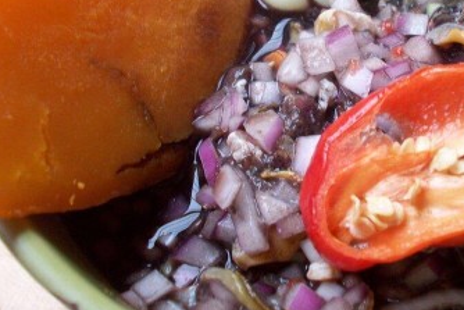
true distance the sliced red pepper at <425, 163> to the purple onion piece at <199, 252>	0.042 meters
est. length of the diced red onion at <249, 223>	0.011 meters
